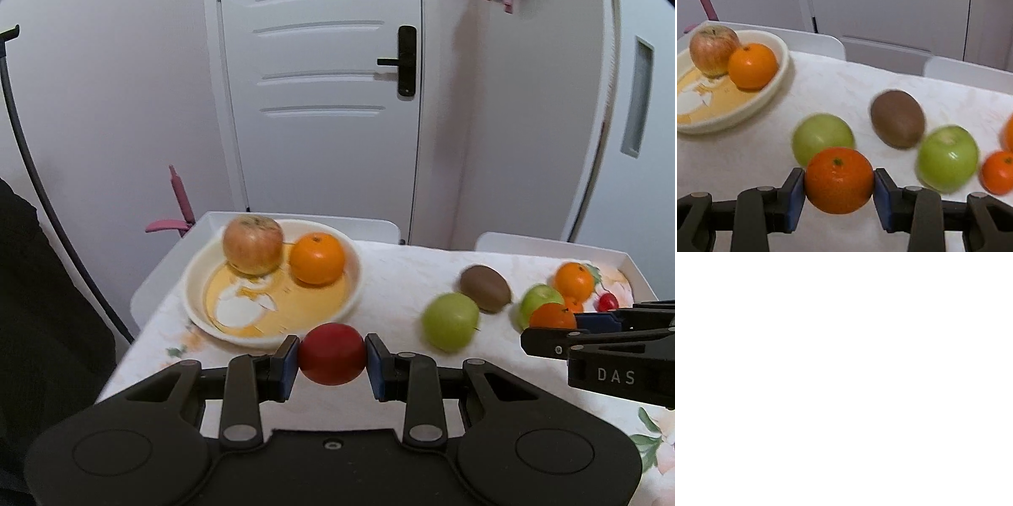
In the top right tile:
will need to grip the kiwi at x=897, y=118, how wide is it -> 5.2 centimetres
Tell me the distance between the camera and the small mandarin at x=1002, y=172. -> 21.5 centimetres
